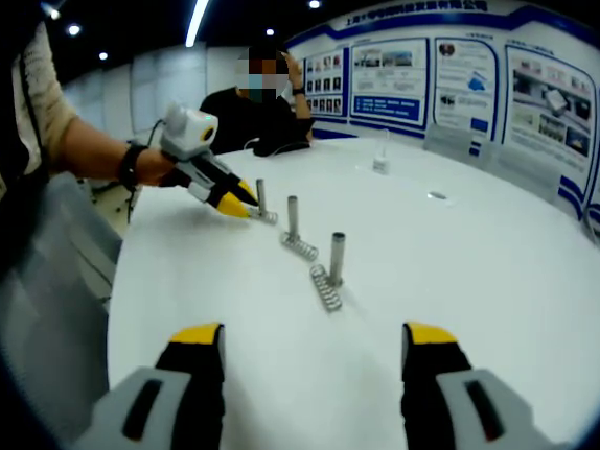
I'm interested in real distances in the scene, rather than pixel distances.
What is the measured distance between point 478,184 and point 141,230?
862 mm

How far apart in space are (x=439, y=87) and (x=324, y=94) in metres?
1.891

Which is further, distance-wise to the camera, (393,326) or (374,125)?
(374,125)

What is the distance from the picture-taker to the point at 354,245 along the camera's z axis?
0.878ft

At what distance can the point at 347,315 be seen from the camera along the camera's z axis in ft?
0.582

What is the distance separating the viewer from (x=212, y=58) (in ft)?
11.135

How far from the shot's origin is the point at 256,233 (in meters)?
0.297

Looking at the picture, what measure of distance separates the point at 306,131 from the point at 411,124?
1.822 m

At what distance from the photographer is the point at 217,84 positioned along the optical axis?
3724 mm

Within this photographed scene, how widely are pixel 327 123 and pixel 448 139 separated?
204.7cm

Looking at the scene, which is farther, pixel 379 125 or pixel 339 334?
pixel 379 125

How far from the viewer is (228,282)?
0.216 metres

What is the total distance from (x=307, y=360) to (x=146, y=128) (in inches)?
193.12

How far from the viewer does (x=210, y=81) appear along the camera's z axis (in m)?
3.623

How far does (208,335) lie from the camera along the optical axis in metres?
0.081

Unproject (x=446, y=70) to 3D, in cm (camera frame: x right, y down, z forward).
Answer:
(136.8, -148.6, 135.1)

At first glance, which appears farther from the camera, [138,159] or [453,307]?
[138,159]

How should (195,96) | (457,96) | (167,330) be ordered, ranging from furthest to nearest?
(195,96) > (457,96) > (167,330)

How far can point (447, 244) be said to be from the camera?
25.9cm

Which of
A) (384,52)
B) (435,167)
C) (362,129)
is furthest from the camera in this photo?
(362,129)

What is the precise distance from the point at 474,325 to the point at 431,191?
361mm

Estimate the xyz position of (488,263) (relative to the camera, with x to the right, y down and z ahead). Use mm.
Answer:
(254, 54, 214)

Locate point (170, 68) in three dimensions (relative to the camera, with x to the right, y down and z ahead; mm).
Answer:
(-2689, -3138, 3032)
